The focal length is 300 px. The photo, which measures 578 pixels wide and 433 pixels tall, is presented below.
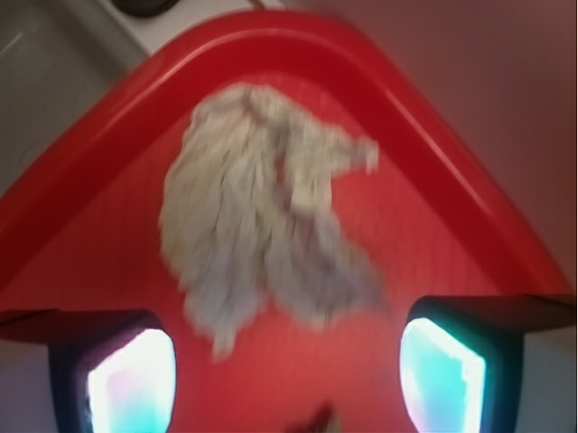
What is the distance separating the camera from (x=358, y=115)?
0.392ft

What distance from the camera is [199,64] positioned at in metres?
0.110

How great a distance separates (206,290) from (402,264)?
77 mm

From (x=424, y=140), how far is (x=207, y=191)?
0.082 metres

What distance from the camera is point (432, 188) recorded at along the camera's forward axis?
0.386 feet

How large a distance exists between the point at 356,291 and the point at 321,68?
0.284ft

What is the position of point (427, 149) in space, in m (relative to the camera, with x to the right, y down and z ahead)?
(0.058, -0.027, 0.111)

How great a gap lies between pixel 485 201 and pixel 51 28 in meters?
0.206

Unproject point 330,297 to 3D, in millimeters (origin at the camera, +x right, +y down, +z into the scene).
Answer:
(19, 27, 104)

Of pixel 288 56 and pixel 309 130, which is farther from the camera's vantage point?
pixel 288 56

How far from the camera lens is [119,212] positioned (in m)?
0.112

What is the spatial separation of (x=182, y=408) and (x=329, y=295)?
7.1 centimetres

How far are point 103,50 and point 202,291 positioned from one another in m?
0.117

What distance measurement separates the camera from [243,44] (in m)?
0.111

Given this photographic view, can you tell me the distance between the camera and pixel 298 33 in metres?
0.109

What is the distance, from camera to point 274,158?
9.8 centimetres

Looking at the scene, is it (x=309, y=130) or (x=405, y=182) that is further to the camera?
(x=405, y=182)

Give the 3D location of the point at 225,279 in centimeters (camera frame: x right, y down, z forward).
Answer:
(-1.6, 1.9, 9.8)

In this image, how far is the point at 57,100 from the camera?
0.414 ft

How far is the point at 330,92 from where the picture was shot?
120 mm
